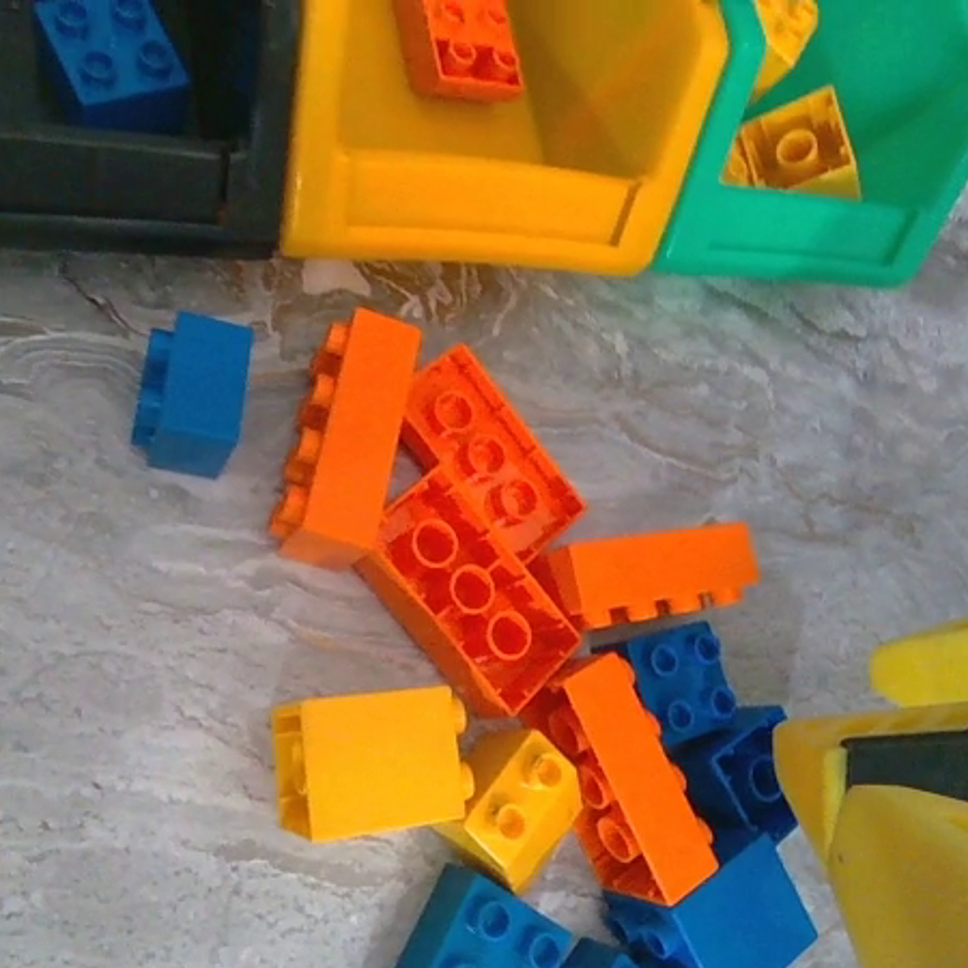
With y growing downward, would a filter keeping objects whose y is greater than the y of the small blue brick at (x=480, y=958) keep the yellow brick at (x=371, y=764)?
no
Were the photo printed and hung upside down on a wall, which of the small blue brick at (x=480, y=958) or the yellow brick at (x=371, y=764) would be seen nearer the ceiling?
the small blue brick
